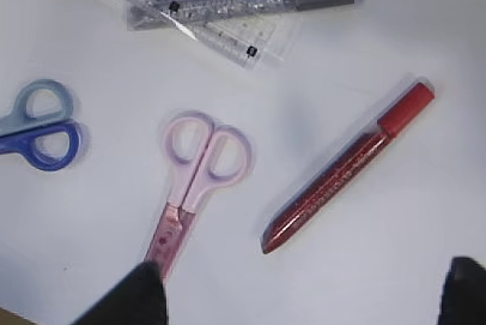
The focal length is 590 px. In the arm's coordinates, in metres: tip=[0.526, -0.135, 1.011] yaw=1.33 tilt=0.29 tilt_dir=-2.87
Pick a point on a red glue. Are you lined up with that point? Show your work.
Red glue: at (344, 168)
Going straight down, the gripper lands at: (348, 131)
Error right in the picture ≈ -0.002 m
Error up in the picture ≈ -0.019 m
Picture right, in the arm's axes = (cos(yaw), sin(yaw)) = (cos(1.33), sin(1.33)) = (0.238, 0.971)
Picture up, in the arm's axes = (-sin(yaw), cos(yaw)) = (-0.971, 0.238)
Move = error right * picture right + error up * picture up = -0.002 * (0.238, 0.971) + (-0.019) * (-0.971, 0.238) = (0.018, -0.006) m
Goal = tip + move = (0.526, -0.135) + (0.018, -0.006) = (0.544, -0.141) m
Length of the move = sqrt(0.018^2 + (-0.006)^2) = 0.019 m
Lined up (within 0.02 m)? 0.019 < 0.02, so yes
